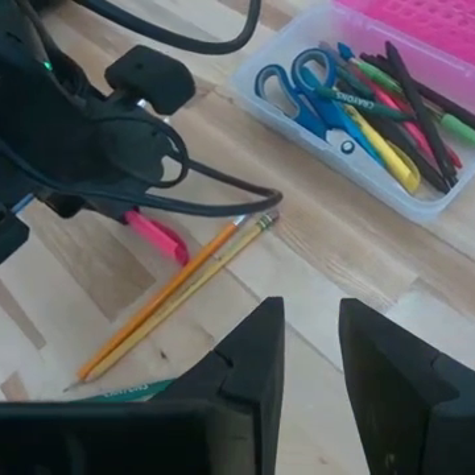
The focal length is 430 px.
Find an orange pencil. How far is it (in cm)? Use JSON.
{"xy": [227, 231], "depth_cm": 34.4}
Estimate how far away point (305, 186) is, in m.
0.356
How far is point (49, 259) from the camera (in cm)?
35.8
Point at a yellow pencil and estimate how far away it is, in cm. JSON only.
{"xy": [265, 222], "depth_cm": 34.5}
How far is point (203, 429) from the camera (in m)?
0.035
